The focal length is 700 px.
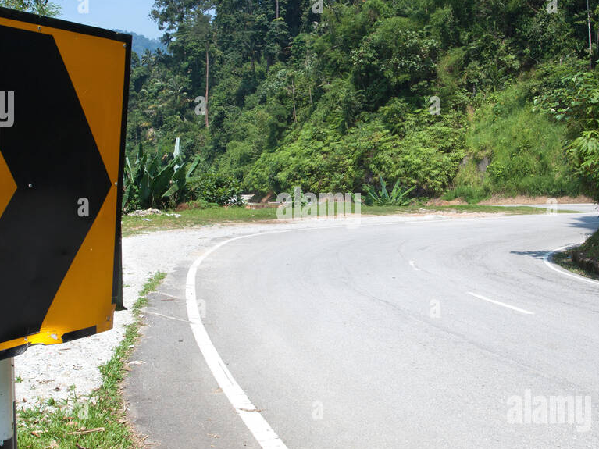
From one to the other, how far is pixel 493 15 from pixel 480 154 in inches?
500

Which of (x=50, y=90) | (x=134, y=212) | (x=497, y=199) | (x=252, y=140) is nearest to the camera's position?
(x=50, y=90)

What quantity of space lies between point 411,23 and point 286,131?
53.0 ft

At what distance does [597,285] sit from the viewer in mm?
13100

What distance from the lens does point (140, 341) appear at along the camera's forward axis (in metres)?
8.19

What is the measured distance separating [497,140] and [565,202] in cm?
699

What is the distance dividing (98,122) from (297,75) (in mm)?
66994

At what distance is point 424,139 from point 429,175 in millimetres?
3225

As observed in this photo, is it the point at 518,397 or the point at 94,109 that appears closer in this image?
the point at 94,109

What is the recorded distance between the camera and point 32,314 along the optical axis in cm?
241

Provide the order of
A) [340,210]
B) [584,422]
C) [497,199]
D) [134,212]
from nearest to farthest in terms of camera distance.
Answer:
1. [584,422]
2. [134,212]
3. [340,210]
4. [497,199]

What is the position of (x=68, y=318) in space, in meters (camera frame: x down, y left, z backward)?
(0.34, 0.83, -2.53)

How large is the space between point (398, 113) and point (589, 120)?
120ft

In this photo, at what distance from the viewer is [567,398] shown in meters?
6.02

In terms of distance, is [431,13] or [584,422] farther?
[431,13]

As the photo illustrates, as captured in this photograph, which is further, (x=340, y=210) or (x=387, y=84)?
(x=387, y=84)

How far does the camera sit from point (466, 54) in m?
52.7

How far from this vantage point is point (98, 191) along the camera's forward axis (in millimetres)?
2593

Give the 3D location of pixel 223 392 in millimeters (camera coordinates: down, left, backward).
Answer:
(1533, 689, -6336)

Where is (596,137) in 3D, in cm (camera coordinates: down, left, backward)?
(-189, -647, -1507)

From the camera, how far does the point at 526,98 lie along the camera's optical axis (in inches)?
1873

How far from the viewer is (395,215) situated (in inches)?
1309

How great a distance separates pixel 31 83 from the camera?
2.35m
